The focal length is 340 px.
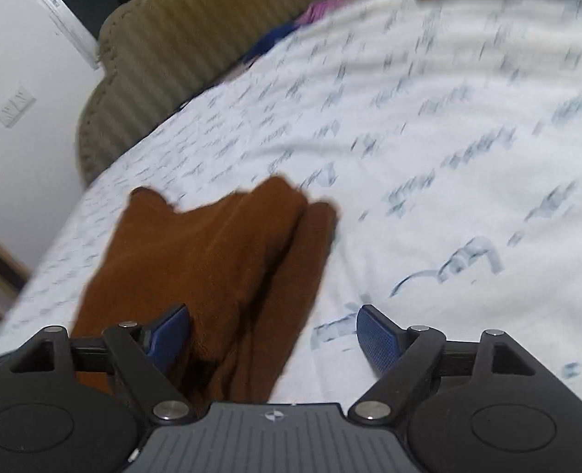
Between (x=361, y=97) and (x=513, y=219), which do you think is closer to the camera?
(x=513, y=219)

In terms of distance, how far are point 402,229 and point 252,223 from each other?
0.267 feet

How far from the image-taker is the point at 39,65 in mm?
1013

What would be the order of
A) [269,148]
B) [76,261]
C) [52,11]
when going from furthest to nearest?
[52,11], [76,261], [269,148]

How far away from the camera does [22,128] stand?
3.418ft

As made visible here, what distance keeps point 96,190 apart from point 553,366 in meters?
0.92

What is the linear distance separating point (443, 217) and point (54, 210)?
149.1 centimetres

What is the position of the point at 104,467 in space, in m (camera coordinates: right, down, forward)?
(-0.028, 0.036, 0.038)

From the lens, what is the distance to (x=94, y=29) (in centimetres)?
114.8

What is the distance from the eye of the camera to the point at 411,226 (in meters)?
0.17

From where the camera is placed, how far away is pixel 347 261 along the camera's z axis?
0.615 feet

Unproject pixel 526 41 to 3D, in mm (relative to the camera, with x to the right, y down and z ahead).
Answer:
(194, -156, 196)

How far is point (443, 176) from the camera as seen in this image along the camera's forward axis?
0.597 feet

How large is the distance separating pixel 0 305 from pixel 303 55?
157.6 centimetres

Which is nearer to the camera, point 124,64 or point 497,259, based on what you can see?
point 497,259

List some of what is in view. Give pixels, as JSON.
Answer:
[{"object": "brown garment", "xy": [221, 261]}]

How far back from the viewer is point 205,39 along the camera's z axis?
1334 mm

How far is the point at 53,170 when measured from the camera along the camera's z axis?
1.16m
